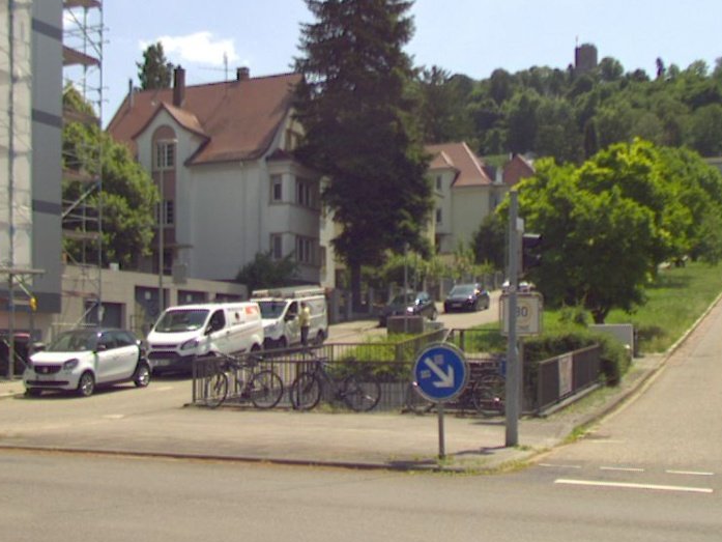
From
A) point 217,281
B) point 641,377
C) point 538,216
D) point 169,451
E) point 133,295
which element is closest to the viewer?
point 169,451

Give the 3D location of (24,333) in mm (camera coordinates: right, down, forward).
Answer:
(-10439, 1849, 31211)

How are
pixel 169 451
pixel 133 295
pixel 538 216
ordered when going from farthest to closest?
1. pixel 133 295
2. pixel 538 216
3. pixel 169 451

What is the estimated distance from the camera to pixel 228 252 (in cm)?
5347

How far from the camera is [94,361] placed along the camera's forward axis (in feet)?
79.2

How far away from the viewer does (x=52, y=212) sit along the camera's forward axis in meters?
32.2

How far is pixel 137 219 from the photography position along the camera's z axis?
160 feet

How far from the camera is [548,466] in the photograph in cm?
1211

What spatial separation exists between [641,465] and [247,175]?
42.5 meters

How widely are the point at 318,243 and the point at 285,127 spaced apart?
634 cm

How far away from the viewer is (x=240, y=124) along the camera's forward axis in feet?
185

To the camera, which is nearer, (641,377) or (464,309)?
(641,377)

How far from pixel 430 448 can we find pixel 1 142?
18.3 meters

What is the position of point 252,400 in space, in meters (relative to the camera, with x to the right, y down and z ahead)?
(-2.02, 2.31, 18.77)

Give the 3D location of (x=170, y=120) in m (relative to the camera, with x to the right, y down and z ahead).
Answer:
(-10.17, -7.74, 54.65)

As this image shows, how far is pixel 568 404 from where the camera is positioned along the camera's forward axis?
758 inches

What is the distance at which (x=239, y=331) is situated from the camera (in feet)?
99.9

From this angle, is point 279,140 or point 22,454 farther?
point 279,140

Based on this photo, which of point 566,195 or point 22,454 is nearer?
point 22,454

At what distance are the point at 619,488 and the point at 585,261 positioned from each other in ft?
75.7

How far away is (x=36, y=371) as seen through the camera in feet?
77.1

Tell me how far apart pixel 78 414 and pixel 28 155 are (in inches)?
385

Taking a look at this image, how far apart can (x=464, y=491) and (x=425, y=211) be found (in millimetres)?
43500
